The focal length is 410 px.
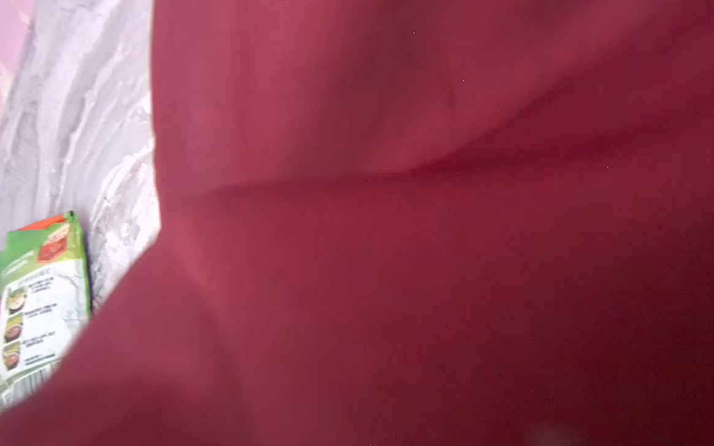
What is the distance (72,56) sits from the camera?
38.4 centimetres

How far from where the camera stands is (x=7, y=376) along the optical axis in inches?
12.68

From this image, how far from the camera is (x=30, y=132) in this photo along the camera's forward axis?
1.359 feet

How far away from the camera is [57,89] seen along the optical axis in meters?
0.392

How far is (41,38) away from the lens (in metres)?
0.420

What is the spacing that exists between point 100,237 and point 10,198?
160 millimetres

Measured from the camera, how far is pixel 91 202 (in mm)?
343

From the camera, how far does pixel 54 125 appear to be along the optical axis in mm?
389

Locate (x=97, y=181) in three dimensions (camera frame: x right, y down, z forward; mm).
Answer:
(-190, -32, 341)

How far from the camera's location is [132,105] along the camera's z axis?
1.056 feet

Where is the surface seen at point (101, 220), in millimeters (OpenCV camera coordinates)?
(-180, -5, 332)

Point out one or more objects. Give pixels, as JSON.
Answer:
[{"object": "cloth", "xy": [529, 133]}]
